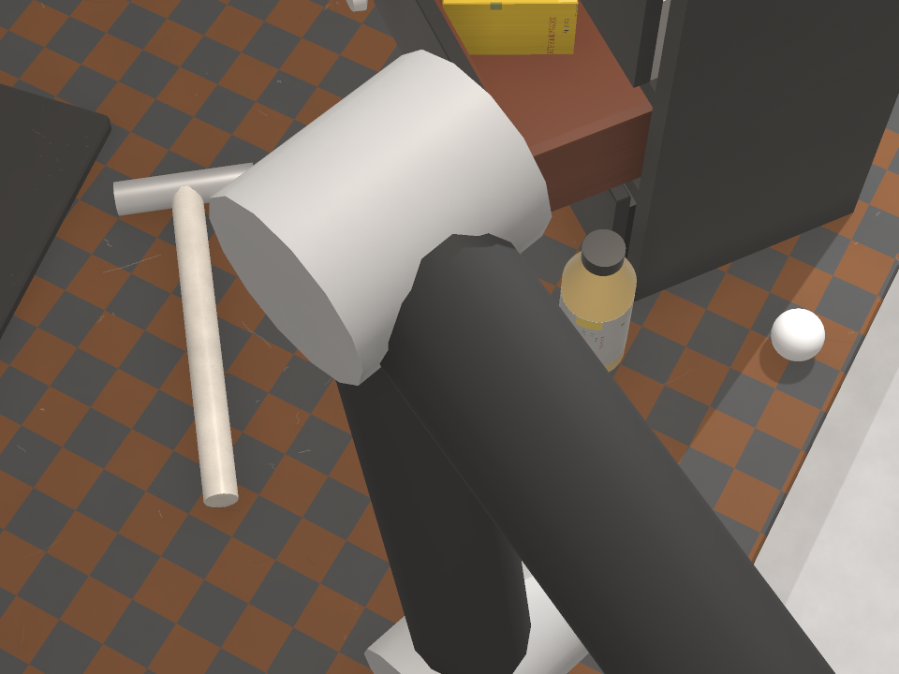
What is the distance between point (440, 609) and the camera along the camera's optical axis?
95.1cm

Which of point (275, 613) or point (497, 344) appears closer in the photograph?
point (497, 344)

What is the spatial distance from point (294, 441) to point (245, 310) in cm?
11.8

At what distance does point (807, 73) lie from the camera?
1.150 metres

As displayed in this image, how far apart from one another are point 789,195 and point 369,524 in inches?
15.64

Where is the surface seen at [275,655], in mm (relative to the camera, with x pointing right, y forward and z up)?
(-121, 1211, -223)

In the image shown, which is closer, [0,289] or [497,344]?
[497,344]

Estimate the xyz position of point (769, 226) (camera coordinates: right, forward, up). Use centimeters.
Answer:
(24.5, 132.8, 8.5)

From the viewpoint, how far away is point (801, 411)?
129.5cm

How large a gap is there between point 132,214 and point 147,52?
15.9 cm

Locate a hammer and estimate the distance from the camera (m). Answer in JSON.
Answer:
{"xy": [197, 310], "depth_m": 1.309}

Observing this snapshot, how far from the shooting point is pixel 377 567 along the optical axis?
1240 millimetres

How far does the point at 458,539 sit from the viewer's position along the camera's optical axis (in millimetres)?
882

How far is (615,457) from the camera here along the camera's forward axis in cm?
66.4

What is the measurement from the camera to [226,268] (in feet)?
4.445

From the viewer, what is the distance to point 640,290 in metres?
1.326

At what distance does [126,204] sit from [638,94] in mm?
408

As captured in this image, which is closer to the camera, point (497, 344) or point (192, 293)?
point (497, 344)
